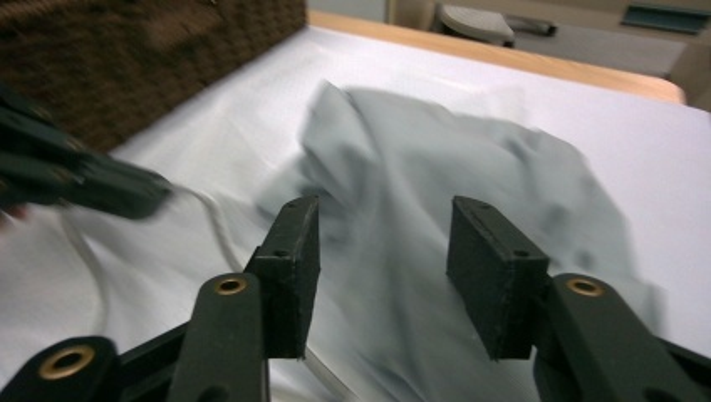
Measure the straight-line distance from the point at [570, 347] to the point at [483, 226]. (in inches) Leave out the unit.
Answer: 1.3
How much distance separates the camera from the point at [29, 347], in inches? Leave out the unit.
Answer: 7.5
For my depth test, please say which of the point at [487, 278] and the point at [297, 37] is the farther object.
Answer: point at [297, 37]
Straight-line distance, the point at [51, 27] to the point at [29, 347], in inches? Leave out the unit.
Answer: 7.9
